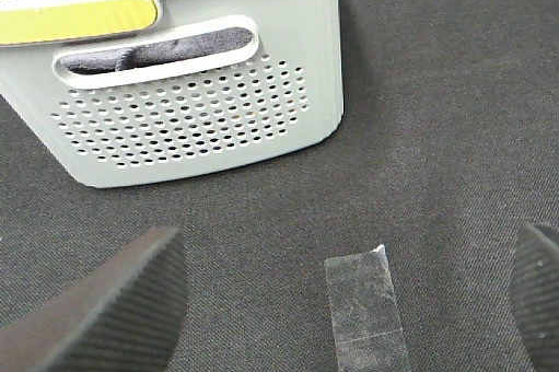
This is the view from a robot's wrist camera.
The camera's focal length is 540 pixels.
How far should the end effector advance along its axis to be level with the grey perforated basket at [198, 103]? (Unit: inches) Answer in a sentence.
Moving straight along its axis, the tool tip reaches the level of the grey perforated basket at [198, 103] after 10.0 inches.
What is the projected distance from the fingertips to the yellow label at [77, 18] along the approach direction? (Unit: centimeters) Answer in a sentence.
To be level with the yellow label at [77, 18], the gripper must still advance 19.2 centimeters.
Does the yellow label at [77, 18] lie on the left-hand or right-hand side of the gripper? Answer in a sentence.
Relative to the end effector, the yellow label at [77, 18] falls on the left.
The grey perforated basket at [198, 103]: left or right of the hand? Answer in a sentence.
Horizontally, the grey perforated basket at [198, 103] is offset from the gripper to the left.
